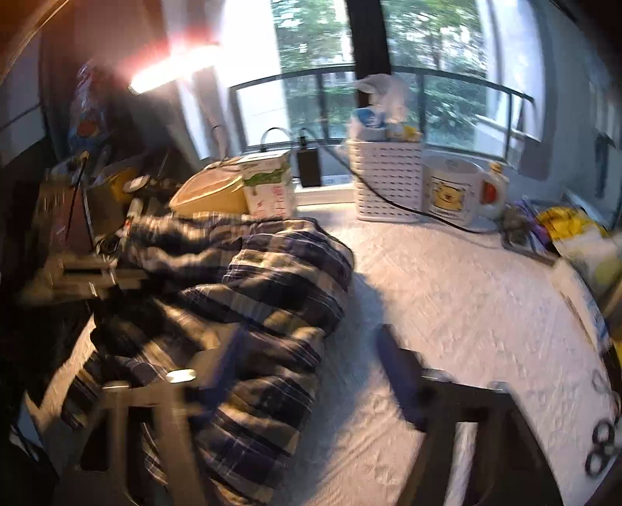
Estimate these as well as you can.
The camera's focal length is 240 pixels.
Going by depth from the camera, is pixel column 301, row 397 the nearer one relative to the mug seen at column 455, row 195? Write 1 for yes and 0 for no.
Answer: 1
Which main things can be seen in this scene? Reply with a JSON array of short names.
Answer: ["plaid cloth", "white basket", "cartoon mug", "green and white box", "lit lamp", "black cable", "scissors", "window", "railing", "white table covering", "gripper jaws"]
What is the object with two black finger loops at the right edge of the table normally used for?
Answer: It looks like a pair of scissors, which is normally used for cutting things such as paper or thread.
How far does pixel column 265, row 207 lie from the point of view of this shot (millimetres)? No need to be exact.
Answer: 334 mm
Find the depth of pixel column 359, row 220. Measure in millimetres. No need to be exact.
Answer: 332 mm
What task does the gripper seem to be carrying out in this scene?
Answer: It seems to be handling or folding the plaid cloth on the table, though the exact step isn't clear.
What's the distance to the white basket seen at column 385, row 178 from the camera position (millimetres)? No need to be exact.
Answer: 282 mm
